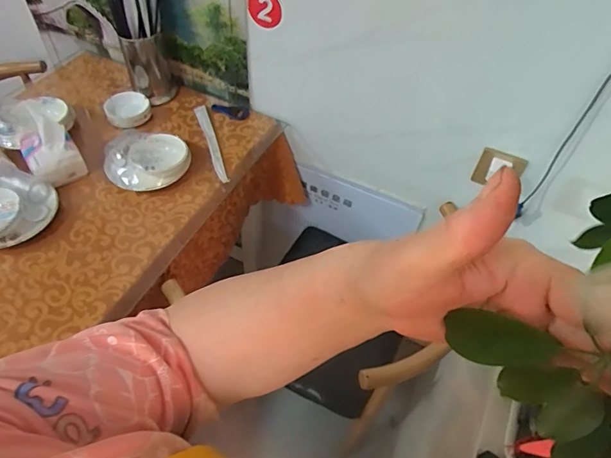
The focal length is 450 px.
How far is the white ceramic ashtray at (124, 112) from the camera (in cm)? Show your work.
Opposite edges: (103, 110), (151, 110)
Actual size ≈ 11.2 cm
Size in pixels = 151 - 103 = 48 px
Depth = focal length × actual size / size in pixels = 450 × 11.2 / 48 = 105.0 cm
